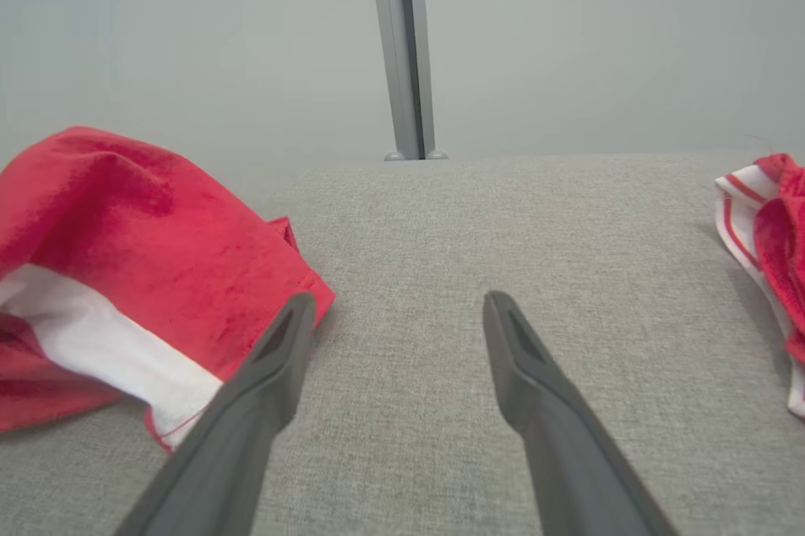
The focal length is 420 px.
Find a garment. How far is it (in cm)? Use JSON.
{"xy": [69, 265], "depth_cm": 16.6}
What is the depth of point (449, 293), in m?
0.207
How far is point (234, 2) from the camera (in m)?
0.606
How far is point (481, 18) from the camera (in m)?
0.553
